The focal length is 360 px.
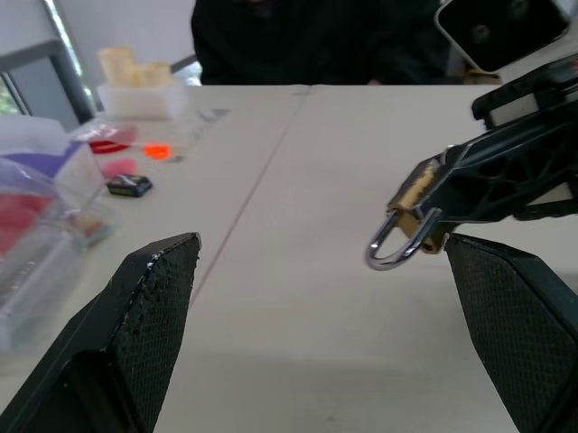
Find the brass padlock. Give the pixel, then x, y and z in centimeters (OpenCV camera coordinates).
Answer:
(412, 199), at (3.7, -0.6, 10.8)

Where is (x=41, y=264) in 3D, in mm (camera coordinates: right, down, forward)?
(-183, 34, 259)

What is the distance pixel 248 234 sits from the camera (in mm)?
338

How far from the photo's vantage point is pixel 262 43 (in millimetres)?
805

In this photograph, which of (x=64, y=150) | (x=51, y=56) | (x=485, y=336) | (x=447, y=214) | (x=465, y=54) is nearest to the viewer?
(x=485, y=336)

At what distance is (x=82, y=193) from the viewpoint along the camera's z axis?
35.9cm

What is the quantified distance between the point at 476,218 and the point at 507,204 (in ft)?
0.042

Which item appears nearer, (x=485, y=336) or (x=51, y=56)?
(x=485, y=336)

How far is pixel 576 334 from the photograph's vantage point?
0.186 feet

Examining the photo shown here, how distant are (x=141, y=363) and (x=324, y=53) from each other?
2.752ft

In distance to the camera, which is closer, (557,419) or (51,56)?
(557,419)

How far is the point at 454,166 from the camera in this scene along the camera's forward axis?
0.107 metres

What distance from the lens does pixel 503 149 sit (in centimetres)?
10.9

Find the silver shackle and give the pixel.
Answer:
(394, 250)

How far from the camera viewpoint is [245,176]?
42.2cm

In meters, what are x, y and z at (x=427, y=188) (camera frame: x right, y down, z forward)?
(0.042, -0.009, 0.108)

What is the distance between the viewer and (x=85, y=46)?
85.4 cm

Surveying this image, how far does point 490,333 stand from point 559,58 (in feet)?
0.412
